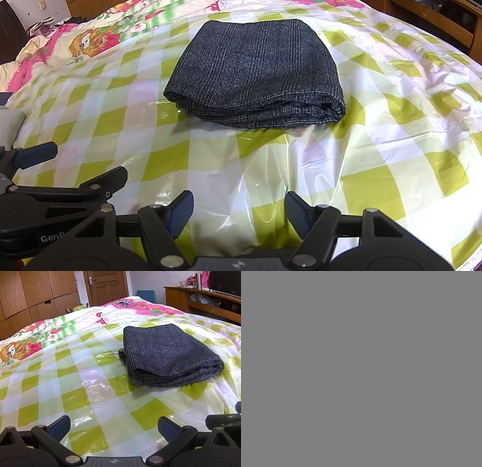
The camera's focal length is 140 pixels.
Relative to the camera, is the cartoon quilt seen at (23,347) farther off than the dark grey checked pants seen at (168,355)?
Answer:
Yes
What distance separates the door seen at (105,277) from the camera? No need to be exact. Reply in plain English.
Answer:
Looks like 245 centimeters.
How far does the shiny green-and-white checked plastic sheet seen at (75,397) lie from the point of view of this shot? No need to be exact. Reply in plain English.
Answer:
I'd estimate 28 centimeters.
